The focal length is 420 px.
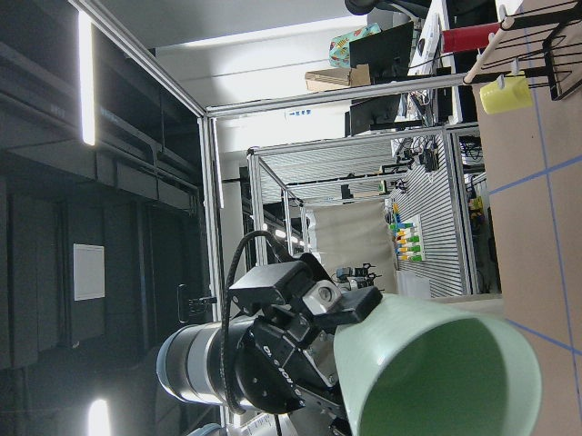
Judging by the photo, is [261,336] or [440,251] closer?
[261,336]

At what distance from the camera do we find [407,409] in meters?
0.225

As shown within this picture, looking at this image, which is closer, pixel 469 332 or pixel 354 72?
pixel 469 332

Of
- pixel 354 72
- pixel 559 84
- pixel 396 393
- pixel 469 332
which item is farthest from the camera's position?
pixel 354 72

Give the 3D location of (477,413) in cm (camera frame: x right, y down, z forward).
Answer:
(8.8, 9.3, 19.8)

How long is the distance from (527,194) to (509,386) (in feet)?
3.368

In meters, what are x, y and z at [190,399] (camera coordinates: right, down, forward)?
(-0.099, 0.179, 0.411)

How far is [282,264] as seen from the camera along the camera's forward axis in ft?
0.877

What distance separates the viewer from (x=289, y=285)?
0.242 m

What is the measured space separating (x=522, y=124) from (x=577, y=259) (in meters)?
0.367

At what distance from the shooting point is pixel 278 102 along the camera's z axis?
1.492 metres

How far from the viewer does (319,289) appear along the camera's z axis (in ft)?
0.770

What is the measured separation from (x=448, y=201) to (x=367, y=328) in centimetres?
190.3

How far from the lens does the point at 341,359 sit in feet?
0.684

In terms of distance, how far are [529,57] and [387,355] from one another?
1.049 m

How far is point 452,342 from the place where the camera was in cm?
21.7

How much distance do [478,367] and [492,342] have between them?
0.068ft

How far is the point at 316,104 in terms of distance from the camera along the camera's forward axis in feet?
4.830

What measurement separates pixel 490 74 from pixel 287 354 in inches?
32.66

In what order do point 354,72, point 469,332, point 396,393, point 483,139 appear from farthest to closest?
point 354,72, point 483,139, point 396,393, point 469,332

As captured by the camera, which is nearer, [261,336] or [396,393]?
[396,393]

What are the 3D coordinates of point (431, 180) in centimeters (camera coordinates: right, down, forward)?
(75.9, -19.6, 227.2)

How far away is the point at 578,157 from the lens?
81.6cm
